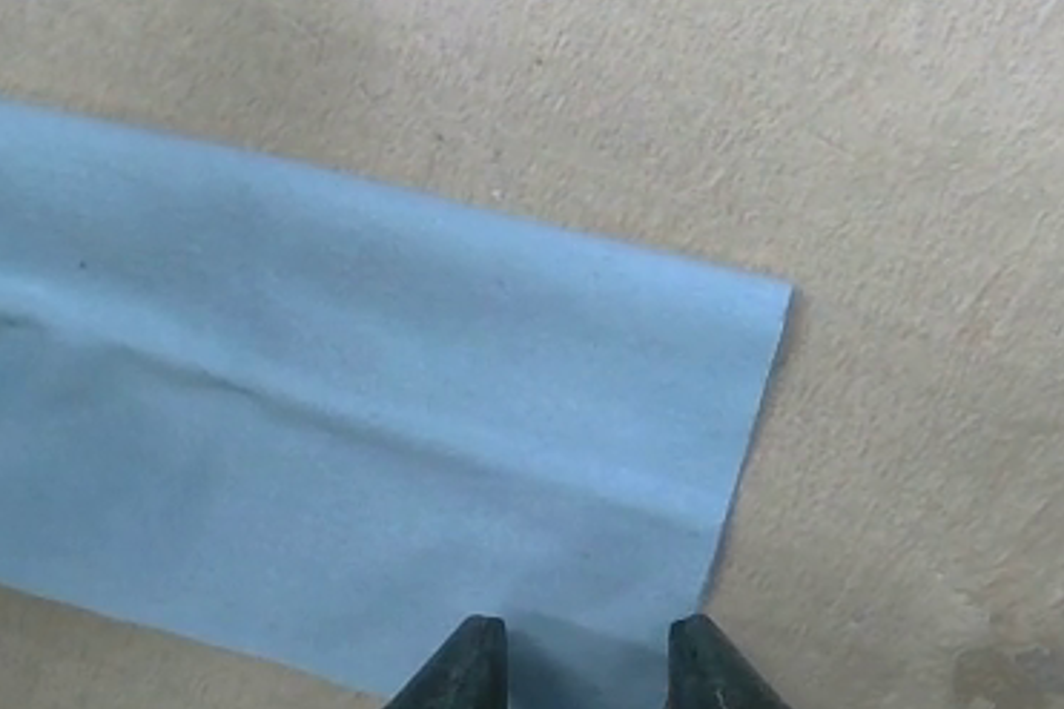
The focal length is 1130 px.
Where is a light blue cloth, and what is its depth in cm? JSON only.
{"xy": [262, 406], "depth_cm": 15.3}
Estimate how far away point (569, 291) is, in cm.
14.4
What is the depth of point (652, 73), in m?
0.137
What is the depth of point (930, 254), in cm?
13.7
